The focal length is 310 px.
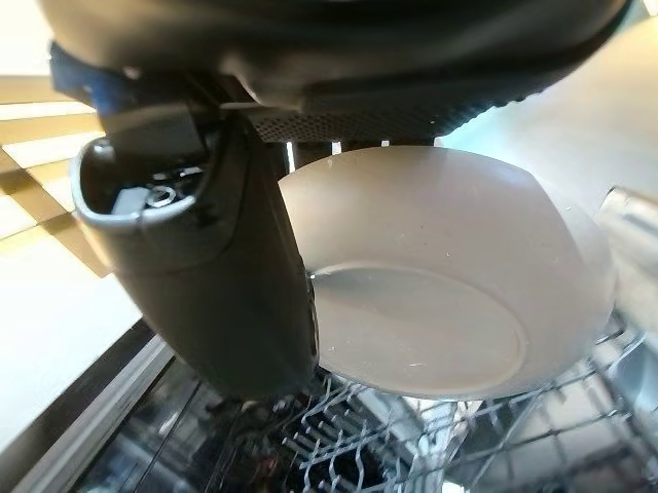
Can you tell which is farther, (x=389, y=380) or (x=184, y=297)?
(x=389, y=380)

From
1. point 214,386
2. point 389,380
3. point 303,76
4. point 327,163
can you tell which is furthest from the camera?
point 389,380

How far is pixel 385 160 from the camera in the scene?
0.11 m

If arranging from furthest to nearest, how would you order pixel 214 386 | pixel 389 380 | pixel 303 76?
pixel 389 380 → pixel 214 386 → pixel 303 76

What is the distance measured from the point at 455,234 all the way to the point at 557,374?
0.09 meters

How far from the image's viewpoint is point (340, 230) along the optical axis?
0.347ft

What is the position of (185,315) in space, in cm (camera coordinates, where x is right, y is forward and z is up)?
(-2.8, 6.2, -1.2)

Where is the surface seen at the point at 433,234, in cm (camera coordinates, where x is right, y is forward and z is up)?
(3.4, 10.0, 0.7)

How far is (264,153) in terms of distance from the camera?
62 millimetres

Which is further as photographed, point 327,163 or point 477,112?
point 327,163

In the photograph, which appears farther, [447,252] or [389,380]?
[389,380]

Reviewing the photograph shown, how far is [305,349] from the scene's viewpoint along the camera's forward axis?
8.2 centimetres

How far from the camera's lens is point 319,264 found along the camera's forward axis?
10.6 centimetres

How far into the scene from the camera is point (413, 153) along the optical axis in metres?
0.11

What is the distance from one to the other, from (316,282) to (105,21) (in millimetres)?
105

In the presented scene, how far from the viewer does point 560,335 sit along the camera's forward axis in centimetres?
11.8

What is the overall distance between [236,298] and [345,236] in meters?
0.05

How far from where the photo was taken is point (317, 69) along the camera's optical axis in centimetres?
5.2

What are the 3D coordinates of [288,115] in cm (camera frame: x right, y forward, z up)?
(-0.9, 6.8, 3.1)

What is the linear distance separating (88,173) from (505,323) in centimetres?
13.5

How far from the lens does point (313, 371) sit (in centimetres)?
9.4

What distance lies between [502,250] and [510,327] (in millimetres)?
38

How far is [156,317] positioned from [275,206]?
0.03 meters
